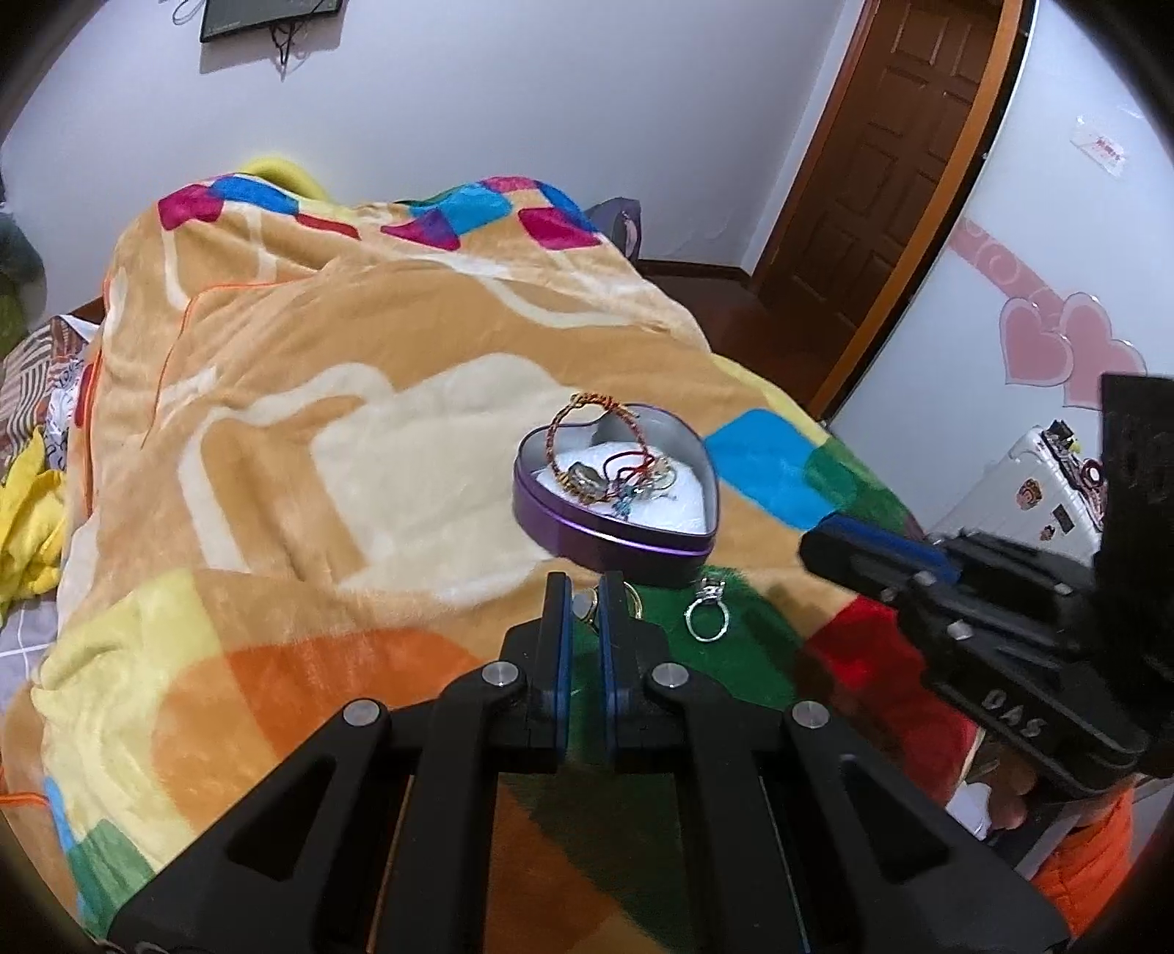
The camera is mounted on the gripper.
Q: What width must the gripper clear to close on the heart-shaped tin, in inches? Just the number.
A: 4
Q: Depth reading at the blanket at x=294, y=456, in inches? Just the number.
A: 8
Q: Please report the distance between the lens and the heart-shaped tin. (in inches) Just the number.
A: 7
